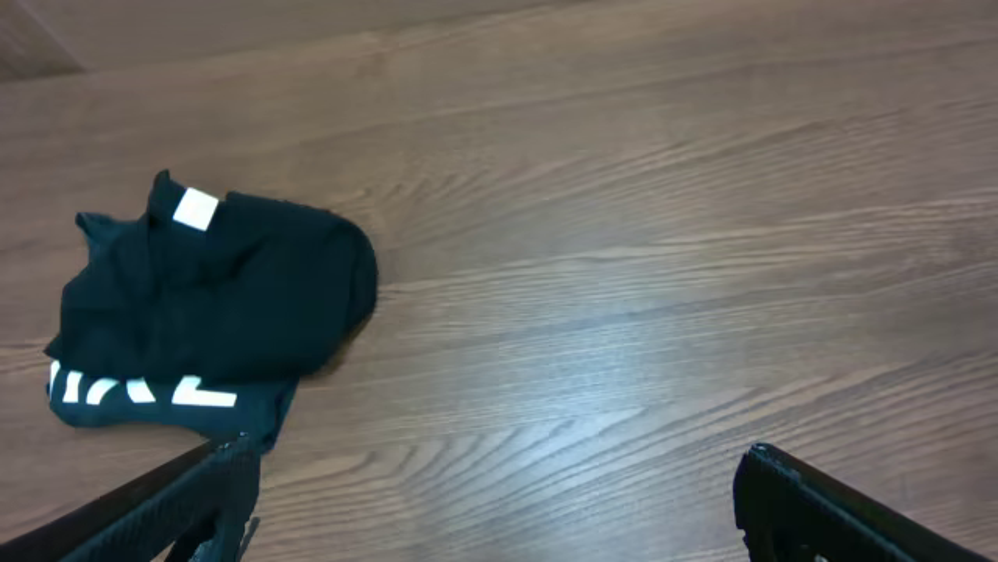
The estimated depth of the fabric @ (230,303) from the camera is 442 millimeters.
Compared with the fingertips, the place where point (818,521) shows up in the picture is lower.
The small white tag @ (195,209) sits 440 millimeters from the gripper's fingertips.
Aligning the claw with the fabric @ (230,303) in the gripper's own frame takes 237 millimeters to the left and 139 millimeters down.
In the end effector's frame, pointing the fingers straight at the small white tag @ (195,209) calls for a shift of 264 millimeters to the left and 63 millimeters down.
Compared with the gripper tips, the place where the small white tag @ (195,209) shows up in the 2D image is higher.
